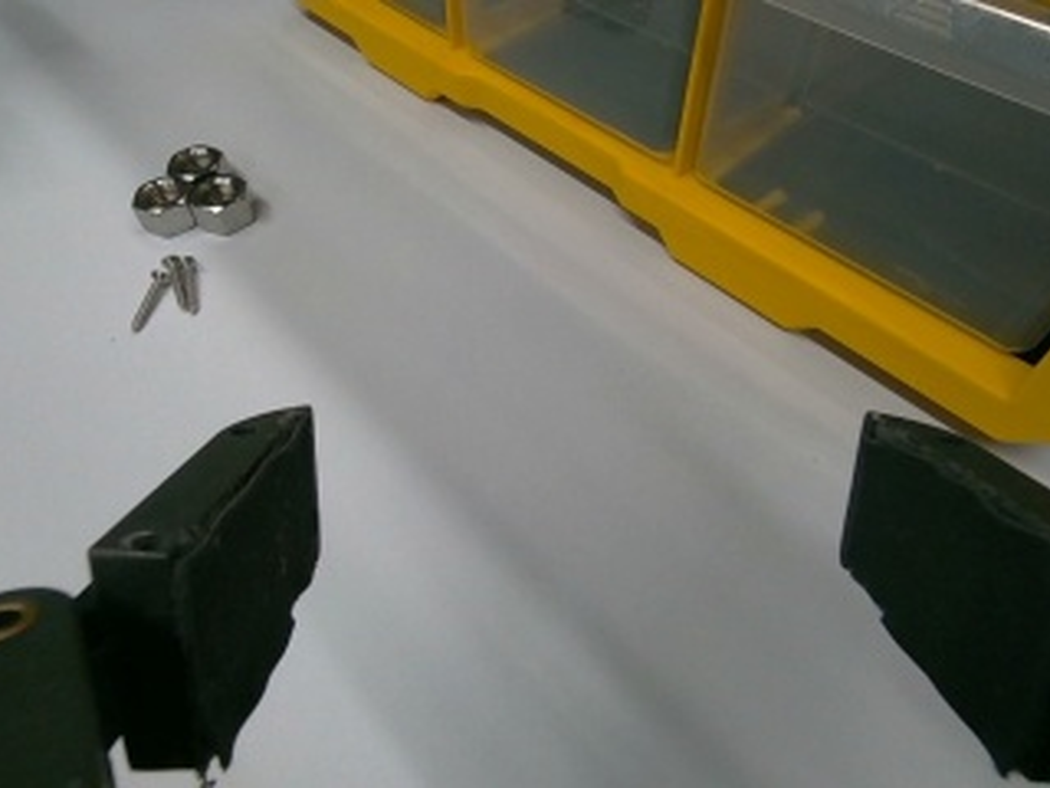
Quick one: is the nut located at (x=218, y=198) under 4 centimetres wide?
yep
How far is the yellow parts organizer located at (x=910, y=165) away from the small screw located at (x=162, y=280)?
240 millimetres
